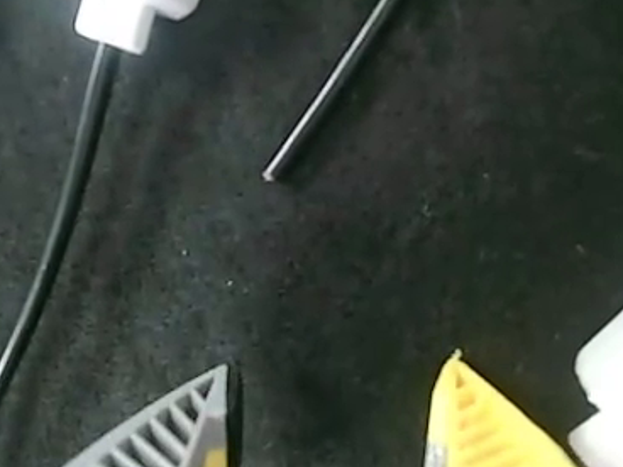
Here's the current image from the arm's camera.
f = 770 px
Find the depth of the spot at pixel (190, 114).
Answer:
Looks like 132 mm.
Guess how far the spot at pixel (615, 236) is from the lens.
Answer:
Roughly 123 mm from the viewpoint.
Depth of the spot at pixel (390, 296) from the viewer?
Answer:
129 mm or so.
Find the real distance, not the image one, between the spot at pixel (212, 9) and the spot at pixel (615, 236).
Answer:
They're about 75 mm apart.
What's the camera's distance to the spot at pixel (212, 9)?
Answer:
130 mm.
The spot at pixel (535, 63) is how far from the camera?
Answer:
123 mm.
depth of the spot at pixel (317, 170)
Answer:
The depth is 129 mm.
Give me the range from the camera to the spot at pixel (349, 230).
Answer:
That's 129 mm.
